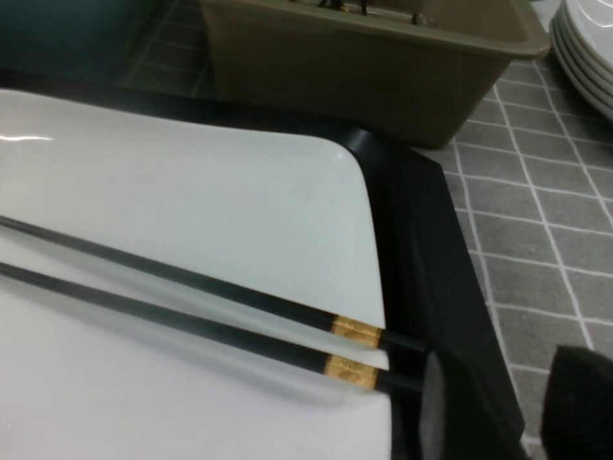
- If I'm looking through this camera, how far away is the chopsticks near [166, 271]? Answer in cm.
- Around 27.3 centimetres.
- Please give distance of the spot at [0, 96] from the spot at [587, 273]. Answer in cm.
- Around 34.5 centimetres.
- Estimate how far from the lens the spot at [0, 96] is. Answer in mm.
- Around 322 millimetres.
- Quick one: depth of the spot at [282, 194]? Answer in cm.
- Around 33.1 centimetres.
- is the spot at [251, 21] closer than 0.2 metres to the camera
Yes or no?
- No.
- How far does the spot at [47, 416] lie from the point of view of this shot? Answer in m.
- Around 0.215 metres.
